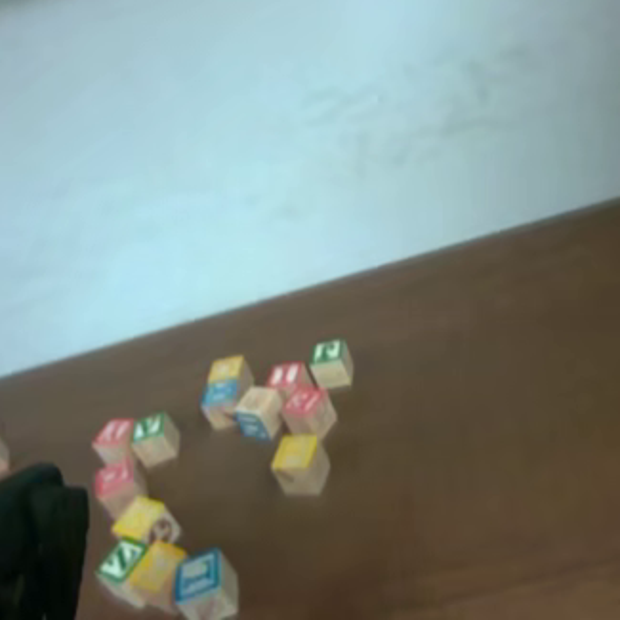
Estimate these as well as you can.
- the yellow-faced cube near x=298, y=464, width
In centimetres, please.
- about 4.4 cm
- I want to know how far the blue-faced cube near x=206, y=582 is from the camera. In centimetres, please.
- about 39.2 cm
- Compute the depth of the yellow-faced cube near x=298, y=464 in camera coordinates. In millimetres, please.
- about 456 mm
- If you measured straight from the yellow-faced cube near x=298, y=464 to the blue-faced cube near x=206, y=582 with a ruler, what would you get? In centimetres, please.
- about 9.9 cm
